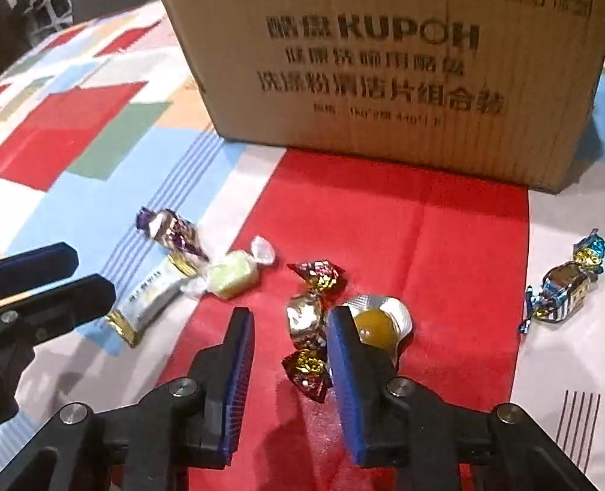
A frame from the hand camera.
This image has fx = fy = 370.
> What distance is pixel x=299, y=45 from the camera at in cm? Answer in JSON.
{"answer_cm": 16.7}
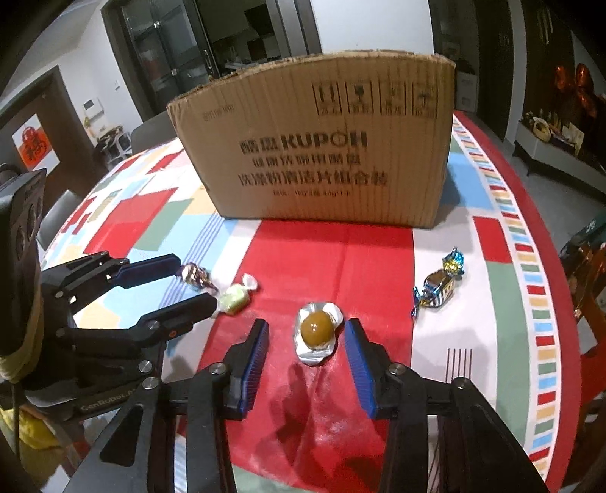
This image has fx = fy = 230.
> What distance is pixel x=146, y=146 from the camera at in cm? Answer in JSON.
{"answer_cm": 75.2}
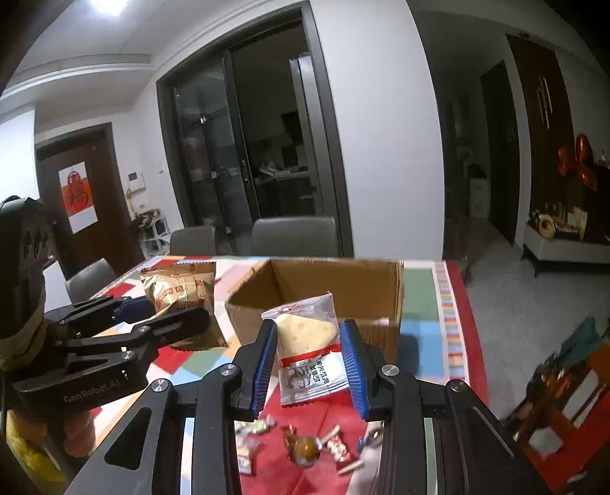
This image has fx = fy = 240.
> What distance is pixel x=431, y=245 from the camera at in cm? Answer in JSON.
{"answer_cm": 133.3}
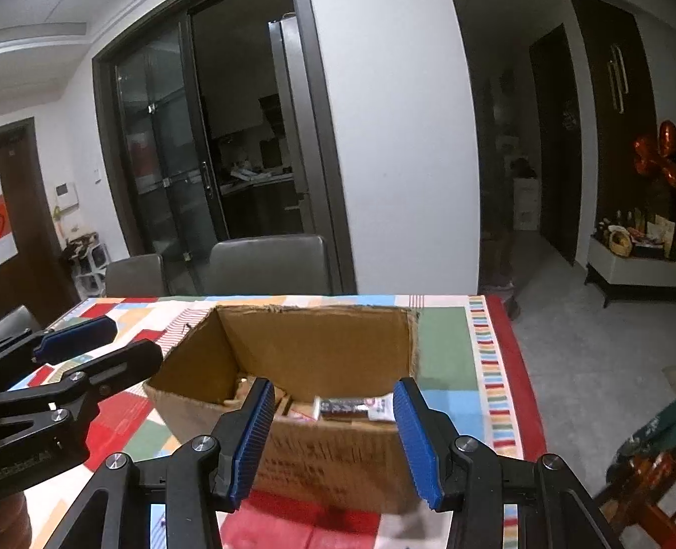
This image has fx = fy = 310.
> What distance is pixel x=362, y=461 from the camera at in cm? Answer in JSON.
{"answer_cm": 18.1}
